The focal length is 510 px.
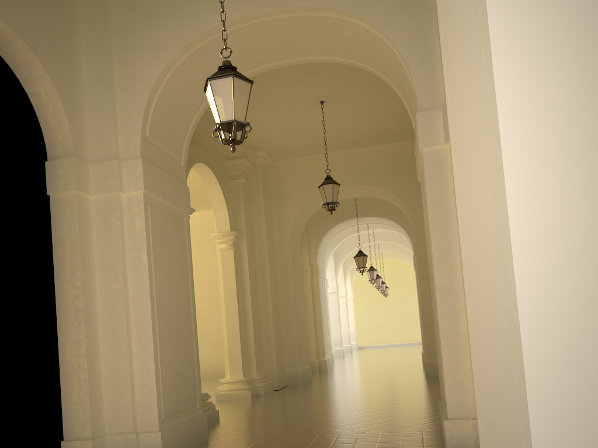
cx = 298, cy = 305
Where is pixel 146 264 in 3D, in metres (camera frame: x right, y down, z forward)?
(-1.99, -0.54, 6.70)

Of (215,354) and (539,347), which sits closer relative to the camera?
(539,347)

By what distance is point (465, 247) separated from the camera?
263 centimetres

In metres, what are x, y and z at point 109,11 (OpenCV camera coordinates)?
(-2.56, -3.98, 6.91)

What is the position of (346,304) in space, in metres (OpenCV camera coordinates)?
(2.95, -0.04, 32.08)

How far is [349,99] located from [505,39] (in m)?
10.5

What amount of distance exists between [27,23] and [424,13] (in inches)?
182

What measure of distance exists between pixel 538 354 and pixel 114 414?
241 inches

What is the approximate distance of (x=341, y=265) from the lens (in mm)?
31823

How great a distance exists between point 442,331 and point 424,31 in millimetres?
3535

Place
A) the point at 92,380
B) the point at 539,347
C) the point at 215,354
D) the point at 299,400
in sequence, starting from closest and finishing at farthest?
the point at 539,347, the point at 92,380, the point at 299,400, the point at 215,354

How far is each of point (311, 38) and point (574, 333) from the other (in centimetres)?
680

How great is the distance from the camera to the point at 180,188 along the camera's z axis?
7.84 m

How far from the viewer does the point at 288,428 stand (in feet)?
27.3

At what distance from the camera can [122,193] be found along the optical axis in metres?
6.75

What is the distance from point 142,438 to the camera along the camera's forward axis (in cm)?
658

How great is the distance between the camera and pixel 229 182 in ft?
44.7

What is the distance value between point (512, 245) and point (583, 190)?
9.7 inches

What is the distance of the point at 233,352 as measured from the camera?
13.1 meters

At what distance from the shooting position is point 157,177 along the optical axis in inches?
280

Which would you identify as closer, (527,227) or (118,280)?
(527,227)

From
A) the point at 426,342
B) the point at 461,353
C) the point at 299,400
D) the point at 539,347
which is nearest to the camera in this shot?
the point at 539,347

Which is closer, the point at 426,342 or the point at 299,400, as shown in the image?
the point at 299,400
